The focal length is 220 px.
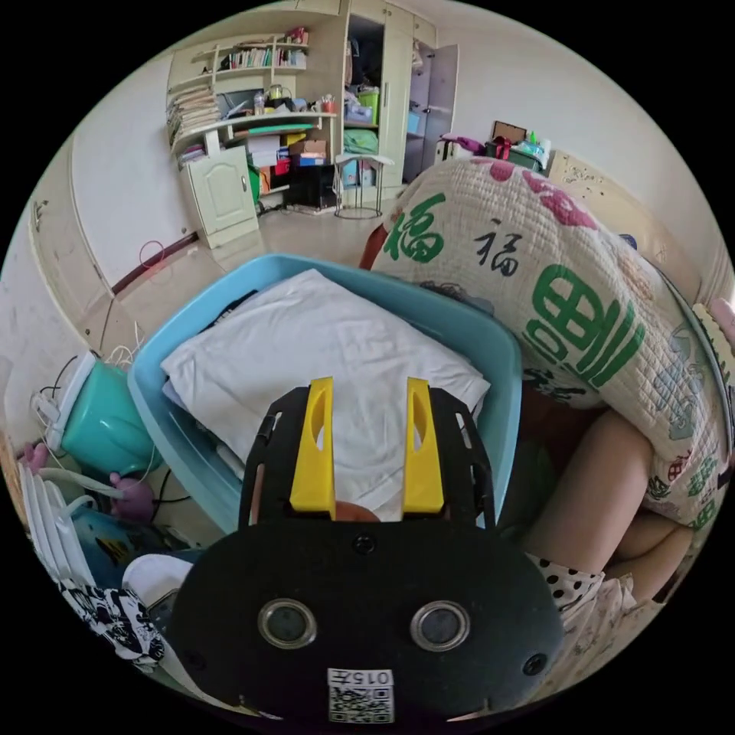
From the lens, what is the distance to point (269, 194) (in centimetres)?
285.7

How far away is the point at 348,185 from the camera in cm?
309.6

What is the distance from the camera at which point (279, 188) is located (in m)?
2.778

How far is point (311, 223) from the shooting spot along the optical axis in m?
2.778

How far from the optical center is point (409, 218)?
55.4 cm

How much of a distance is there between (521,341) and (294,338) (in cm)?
64.7

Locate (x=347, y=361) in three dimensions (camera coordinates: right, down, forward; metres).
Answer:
(-0.062, -0.029, 0.543)

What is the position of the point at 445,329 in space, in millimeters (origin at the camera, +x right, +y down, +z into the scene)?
(228, -134, 636)

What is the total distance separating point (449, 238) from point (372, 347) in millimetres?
380

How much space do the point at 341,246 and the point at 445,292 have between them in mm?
2173

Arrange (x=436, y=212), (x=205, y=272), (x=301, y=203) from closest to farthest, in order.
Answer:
(x=436, y=212) → (x=205, y=272) → (x=301, y=203)

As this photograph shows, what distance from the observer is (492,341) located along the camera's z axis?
0.559 metres

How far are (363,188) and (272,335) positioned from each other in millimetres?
4466

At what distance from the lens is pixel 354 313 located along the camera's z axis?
2.059 ft

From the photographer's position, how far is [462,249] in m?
0.512

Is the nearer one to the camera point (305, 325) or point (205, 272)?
point (305, 325)

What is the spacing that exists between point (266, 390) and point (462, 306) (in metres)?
0.577

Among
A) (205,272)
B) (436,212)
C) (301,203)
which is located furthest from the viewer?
(301,203)

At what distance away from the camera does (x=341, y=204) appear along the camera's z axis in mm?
3172

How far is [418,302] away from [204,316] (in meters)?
0.778

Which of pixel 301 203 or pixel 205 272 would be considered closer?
pixel 205 272

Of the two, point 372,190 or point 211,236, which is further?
point 372,190

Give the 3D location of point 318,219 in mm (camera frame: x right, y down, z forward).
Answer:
(-843, -2440, 2874)
